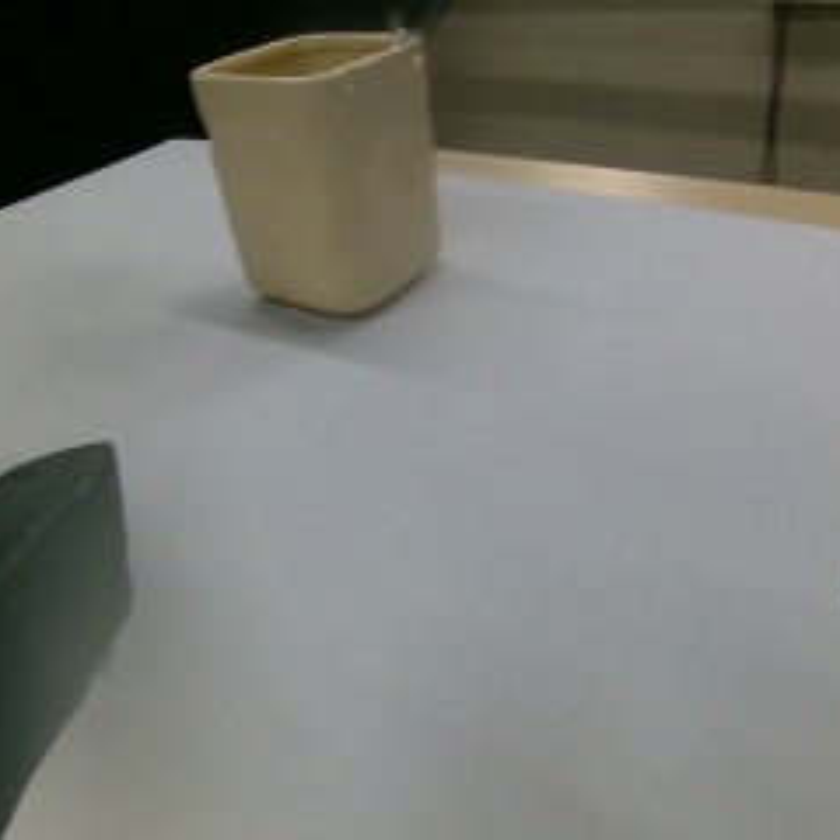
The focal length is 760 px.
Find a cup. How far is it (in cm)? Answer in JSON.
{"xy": [313, 103], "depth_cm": 29.3}
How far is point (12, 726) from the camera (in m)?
0.065
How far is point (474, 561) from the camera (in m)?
0.227
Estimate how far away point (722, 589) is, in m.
0.208
